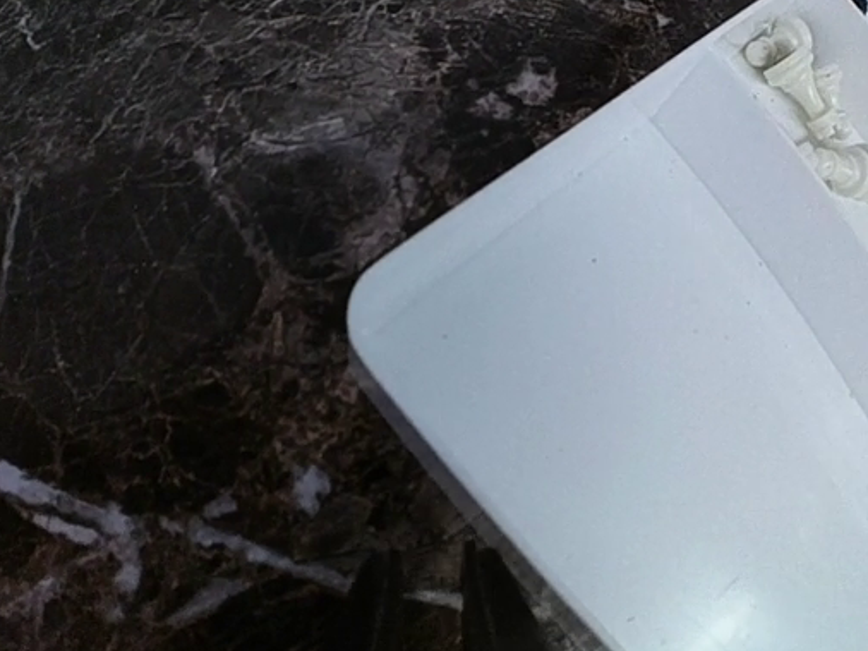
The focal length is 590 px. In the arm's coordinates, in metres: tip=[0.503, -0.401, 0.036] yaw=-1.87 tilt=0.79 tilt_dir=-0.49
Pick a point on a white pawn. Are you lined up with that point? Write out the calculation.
White pawn: pixel (855, 172)
Going straight down, the gripper lands at: (419, 562)
Offset right in the image: about 0.139 m
Offset up in the image: about 0.096 m
Image right, in the arm's axes = (cos(yaw), sin(yaw)) = (cos(-1.87), sin(-1.87)) = (-0.295, -0.956)
Image up, in the arm's axes = (-sin(yaw), cos(yaw)) = (0.956, -0.295)
Move = offset right * image right + offset up * image up = 0.139 * (-0.295, -0.956) + 0.096 * (0.956, -0.295) = (0.051, -0.161) m
Target = tip + move = (0.503, -0.401) + (0.051, -0.161) = (0.554, -0.562) m
Distance to move = sqrt(0.051^2 + (-0.161)^2) = 0.169 m
Lined up (within 0.02 m)? 0.169 >= 0.02, so no
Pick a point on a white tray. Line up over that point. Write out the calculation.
White tray: pixel (657, 352)
Going straight down, the gripper lands at: (419, 562)
Offset right in the image: about 0.054 m
Offset up in the image: about 0.043 m
Image right, in the arm's axes = (cos(yaw), sin(yaw)) = (cos(-1.87), sin(-1.87)) = (-0.295, -0.956)
Image up, in the arm's axes = (-sin(yaw), cos(yaw)) = (0.956, -0.295)
Move = offset right * image right + offset up * image up = 0.054 * (-0.295, -0.956) + 0.043 * (0.956, -0.295) = (0.025, -0.064) m
Target = tip + move = (0.503, -0.401) + (0.025, -0.064) = (0.528, -0.465) m
Distance to move = sqrt(0.025^2 + (-0.064)^2) = 0.069 m
Lined up before moving (within 0.02 m)? 0.069 >= 0.02, so no
